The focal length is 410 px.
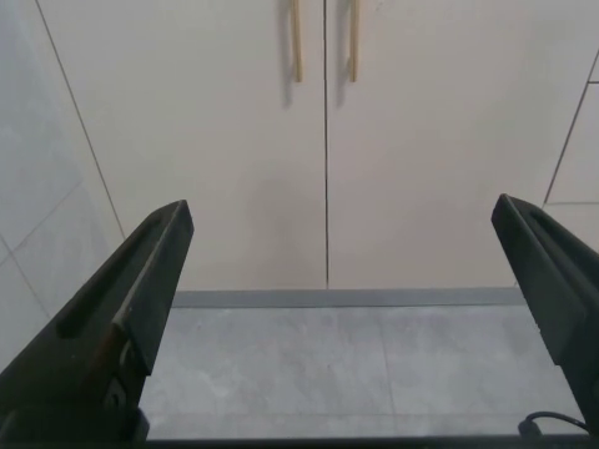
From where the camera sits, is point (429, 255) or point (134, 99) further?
point (429, 255)

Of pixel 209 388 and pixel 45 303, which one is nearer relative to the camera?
pixel 45 303

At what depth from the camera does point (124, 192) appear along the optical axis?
28.13 inches

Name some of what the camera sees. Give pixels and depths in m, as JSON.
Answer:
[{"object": "double cabinet doors", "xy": [321, 137], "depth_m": 0.639}]

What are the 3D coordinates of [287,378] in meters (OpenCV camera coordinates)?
(-0.024, 0.312, 0.808)

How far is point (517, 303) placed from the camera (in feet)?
2.988

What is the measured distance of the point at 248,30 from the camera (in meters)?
0.550

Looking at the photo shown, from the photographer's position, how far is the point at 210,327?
0.912 m

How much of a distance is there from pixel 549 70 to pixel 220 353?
78.6 centimetres

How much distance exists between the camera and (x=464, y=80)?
0.573m

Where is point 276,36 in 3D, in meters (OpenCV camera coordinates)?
(-0.031, -0.256, 0.552)

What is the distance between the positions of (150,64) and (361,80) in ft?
0.995

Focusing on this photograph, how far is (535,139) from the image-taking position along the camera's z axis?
62.1cm

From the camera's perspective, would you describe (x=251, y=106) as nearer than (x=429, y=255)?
Yes

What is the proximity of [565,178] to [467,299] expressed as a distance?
36.6 centimetres

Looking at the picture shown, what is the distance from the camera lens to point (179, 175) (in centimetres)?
69.1

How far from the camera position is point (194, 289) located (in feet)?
2.786

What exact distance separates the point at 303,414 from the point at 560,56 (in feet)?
2.375
